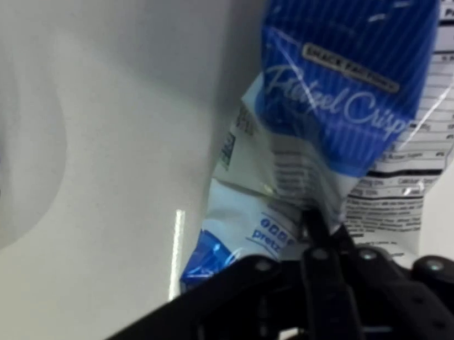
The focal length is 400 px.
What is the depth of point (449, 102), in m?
0.128
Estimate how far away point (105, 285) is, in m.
0.235
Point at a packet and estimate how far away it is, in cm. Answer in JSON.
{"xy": [343, 138], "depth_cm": 12.3}
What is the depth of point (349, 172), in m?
0.126
